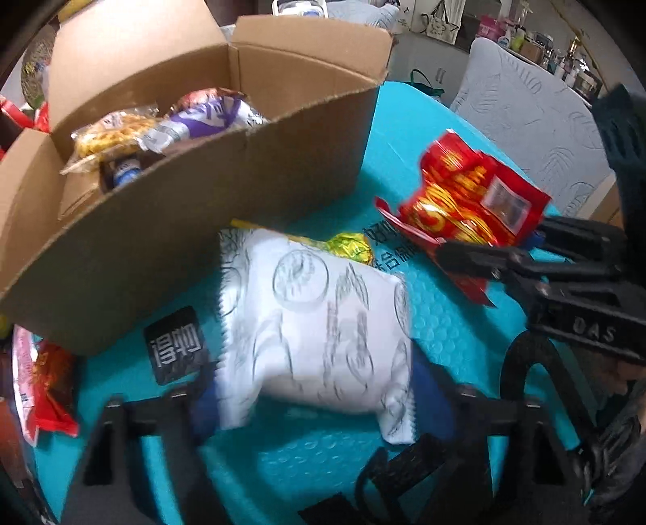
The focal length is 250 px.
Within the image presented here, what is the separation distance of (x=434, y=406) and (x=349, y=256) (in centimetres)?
8.1

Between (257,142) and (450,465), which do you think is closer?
(450,465)

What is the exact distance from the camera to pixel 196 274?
12.8 centimetres

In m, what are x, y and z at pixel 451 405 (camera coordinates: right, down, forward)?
(0.041, 0.042, 0.062)

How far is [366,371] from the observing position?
85mm

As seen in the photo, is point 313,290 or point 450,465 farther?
point 313,290

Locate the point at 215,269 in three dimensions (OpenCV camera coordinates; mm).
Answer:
(-62, -2, 137)

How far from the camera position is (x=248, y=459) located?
91 millimetres

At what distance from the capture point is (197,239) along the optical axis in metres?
0.106

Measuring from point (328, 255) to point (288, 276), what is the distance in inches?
0.77

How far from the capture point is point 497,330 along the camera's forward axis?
13.1 cm

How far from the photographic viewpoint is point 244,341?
0.277 ft

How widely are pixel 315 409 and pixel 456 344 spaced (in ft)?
0.287

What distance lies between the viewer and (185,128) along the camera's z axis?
0.111m

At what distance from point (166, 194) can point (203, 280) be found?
0.237 ft

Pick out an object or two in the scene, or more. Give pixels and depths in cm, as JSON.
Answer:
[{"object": "white printed snack packet", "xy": [315, 323], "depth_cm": 8.8}, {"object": "yellow-green wrapped lollipop", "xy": [351, 246], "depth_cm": 12.7}, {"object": "open cardboard box", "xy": [202, 226], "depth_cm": 10.2}]

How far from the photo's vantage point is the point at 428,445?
96mm
